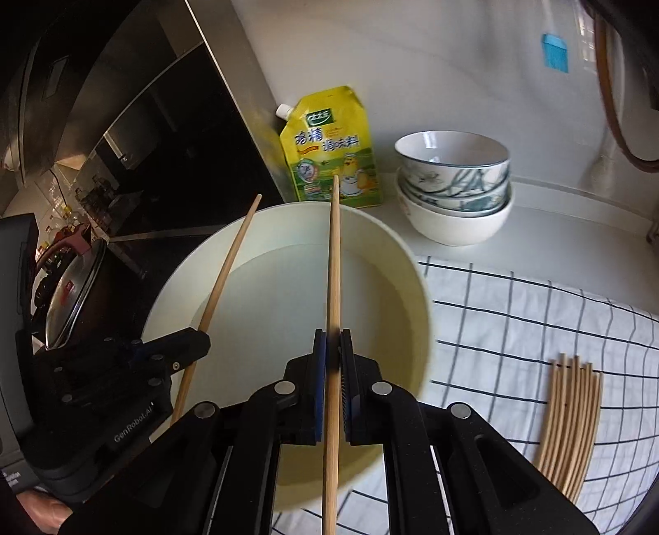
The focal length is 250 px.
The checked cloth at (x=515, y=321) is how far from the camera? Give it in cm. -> 19.8 centimetres
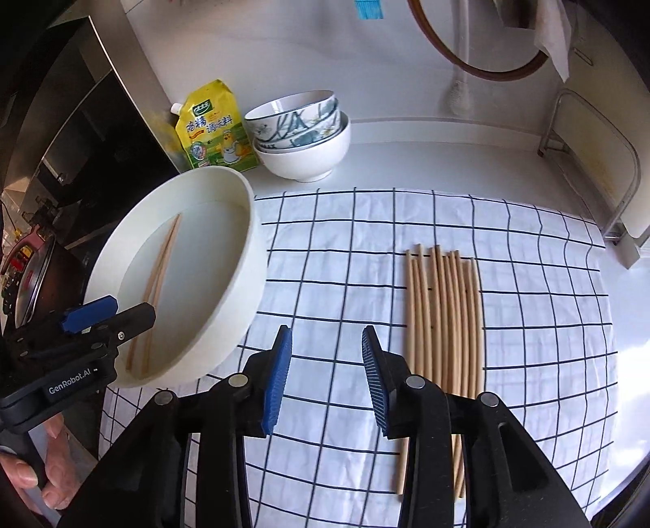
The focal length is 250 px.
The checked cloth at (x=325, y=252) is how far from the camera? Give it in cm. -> 27.3 centimetres
